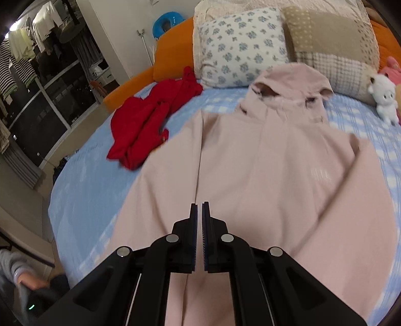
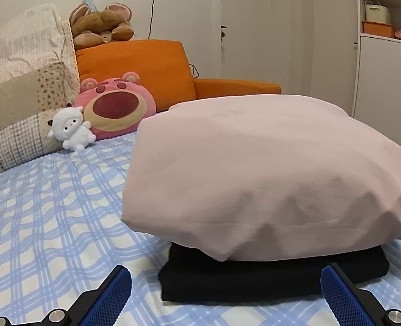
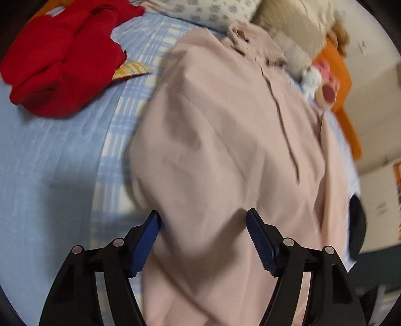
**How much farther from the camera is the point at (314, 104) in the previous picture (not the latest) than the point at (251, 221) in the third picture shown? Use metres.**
0.168 m.

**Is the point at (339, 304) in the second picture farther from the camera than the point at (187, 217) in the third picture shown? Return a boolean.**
False

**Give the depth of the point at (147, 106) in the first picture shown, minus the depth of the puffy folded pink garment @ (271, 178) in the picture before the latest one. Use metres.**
0.405 m.

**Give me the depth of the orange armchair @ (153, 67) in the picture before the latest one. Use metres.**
1.047 m.

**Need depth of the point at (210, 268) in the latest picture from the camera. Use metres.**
0.112 m.

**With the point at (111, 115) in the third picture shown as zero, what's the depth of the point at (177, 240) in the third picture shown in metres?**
-0.033 m.

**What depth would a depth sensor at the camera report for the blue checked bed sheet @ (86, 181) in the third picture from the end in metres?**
0.503 m.

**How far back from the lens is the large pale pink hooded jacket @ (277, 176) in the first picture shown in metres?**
0.242 m.

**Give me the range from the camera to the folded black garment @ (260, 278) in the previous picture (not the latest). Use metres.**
0.179 m.

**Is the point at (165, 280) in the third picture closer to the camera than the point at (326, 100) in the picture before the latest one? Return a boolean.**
True

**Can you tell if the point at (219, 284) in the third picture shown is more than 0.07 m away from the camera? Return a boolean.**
True

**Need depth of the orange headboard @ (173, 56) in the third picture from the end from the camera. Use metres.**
0.813 m.

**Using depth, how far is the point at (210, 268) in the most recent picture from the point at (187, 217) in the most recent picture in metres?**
0.050 m.

